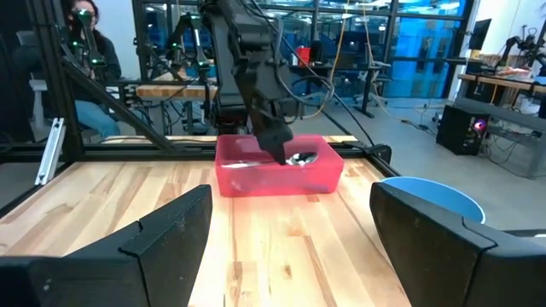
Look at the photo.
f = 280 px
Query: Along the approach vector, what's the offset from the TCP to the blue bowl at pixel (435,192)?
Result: 12.3 in
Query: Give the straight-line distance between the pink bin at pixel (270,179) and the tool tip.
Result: 16.6 in
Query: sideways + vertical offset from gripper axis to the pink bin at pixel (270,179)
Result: left 0.6 in / down 7.1 in
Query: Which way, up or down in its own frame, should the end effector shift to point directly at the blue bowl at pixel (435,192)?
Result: down
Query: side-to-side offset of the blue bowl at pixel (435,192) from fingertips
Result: right 10.3 in
